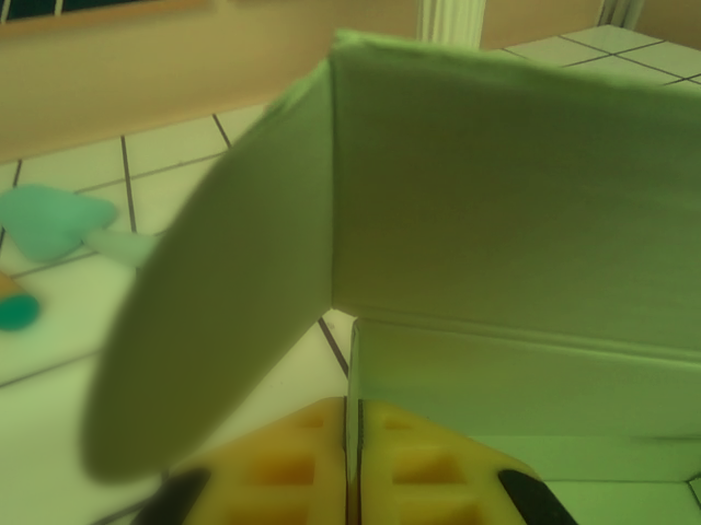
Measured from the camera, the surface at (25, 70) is 42.8cm away.
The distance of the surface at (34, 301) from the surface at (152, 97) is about 30.3cm.
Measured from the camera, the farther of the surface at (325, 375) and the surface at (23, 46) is the surface at (23, 46).
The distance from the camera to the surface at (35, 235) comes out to 32.4cm.
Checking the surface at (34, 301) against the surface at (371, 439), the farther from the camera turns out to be the surface at (34, 301).
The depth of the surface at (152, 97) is 48.6cm.
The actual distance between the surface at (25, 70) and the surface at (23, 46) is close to 2.2cm.
